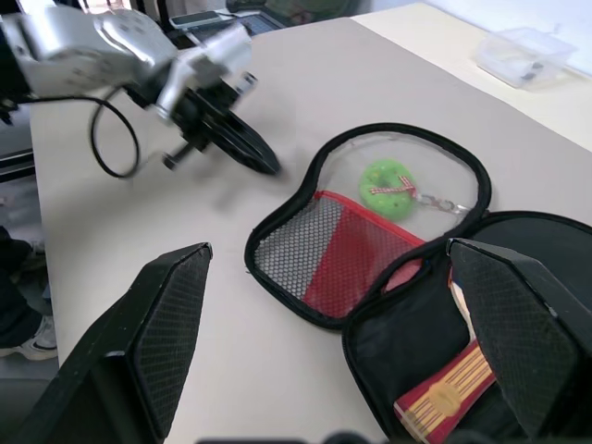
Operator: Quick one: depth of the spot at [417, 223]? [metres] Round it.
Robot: Around 0.35 m.
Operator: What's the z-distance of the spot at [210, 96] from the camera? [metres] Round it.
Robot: Maybe 0.33 m.
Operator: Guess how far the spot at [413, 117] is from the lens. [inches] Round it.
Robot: It's about 19 in away.
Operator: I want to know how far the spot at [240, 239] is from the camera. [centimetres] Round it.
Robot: 34 cm, roughly.
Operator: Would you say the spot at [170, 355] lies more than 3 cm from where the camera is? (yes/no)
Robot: yes
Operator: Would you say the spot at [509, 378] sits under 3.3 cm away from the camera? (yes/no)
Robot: no
